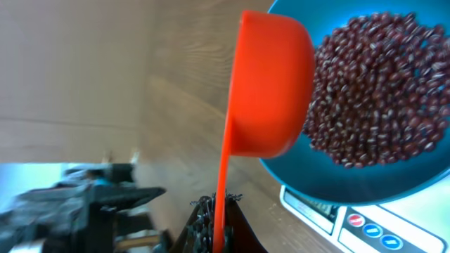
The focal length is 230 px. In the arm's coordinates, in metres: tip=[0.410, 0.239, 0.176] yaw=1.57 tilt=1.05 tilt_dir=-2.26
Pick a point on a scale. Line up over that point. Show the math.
Scale: at (402, 225)
Going straight down, the gripper lands at: (332, 192)
Gap right in the image ≈ 0.014 m
Gap up in the image ≈ -0.029 m
Image right, in the arm's axes = (cos(yaw), sin(yaw)) = (cos(1.57), sin(1.57)) = (0.001, 1.000)
Image up, in the arm's axes = (-sin(yaw), cos(yaw)) = (-1.000, 0.001)
Move = gap right × image right + gap up × image up = 0.014 × (0.001, 1.000) + (-0.029) × (-1.000, 0.001) = (0.029, 0.014) m
New position = tip + move = (0.410, 0.239) + (0.029, 0.014) = (0.439, 0.253) m
Distance to move = √(0.029² + 0.014²) = 0.032 m
Lined up before moving (within 0.02 m)? 0.032 ≥ 0.02, so no
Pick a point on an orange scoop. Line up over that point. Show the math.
Orange scoop: at (271, 87)
Going straight down, the gripper lands at: (332, 192)
Gap right in the image ≈ 0.020 m (as if seen from straight overhead; perspective puts the point's pixel left of the landing spot)
Gap up in the image ≈ 0.049 m
Image right, in the arm's axes = (cos(yaw), sin(yaw)) = (cos(1.57), sin(1.57)) = (0.001, 1.000)
Image up, in the arm's axes = (-sin(yaw), cos(yaw)) = (-1.000, 0.001)
Move = gap right × image right + gap up × image up = 0.020 × (0.001, 1.000) + 0.049 × (-1.000, 0.001) = (-0.049, 0.020) m
New position = tip + move = (0.410, 0.239) + (-0.049, 0.020) = (0.361, 0.259) m
Distance to move = √((-0.049)² + 0.020²) = 0.053 m
Lined up before moving (within 0.02 m)? 0.053 ≥ 0.02, so no
